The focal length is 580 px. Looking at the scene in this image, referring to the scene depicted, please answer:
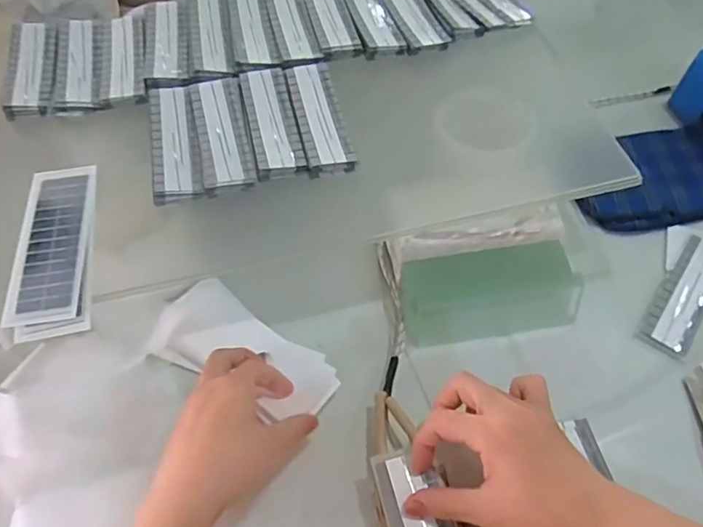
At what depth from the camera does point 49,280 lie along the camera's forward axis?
1.409 feet

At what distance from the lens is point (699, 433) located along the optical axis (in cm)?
45.3

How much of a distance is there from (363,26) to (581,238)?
297 mm

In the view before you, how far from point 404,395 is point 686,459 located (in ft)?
0.73

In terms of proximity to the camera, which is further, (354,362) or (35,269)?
(354,362)

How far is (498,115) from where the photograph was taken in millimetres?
516

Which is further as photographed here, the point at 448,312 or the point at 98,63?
the point at 98,63

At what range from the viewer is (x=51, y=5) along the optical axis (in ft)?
2.48

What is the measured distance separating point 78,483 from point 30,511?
34 mm

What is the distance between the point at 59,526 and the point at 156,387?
0.11 m

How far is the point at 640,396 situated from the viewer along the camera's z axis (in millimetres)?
485

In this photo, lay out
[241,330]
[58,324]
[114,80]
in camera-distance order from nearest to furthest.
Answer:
[58,324]
[241,330]
[114,80]

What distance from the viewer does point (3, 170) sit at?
26.16 inches

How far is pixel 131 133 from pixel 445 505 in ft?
1.53

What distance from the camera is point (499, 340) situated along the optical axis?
502 millimetres

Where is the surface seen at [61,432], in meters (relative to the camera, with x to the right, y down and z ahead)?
(-0.204, 0.118, 0.414)

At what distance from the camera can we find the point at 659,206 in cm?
57.3

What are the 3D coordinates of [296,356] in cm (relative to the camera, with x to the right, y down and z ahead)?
(-4.5, 7.6, 48.3)

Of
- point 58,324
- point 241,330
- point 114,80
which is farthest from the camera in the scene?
point 114,80

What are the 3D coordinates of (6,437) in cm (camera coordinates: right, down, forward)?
(-24.4, 12.3, 41.8)

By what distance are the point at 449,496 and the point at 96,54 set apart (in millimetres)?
509

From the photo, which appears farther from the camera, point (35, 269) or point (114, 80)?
point (114, 80)

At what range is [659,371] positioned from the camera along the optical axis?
1.586 ft
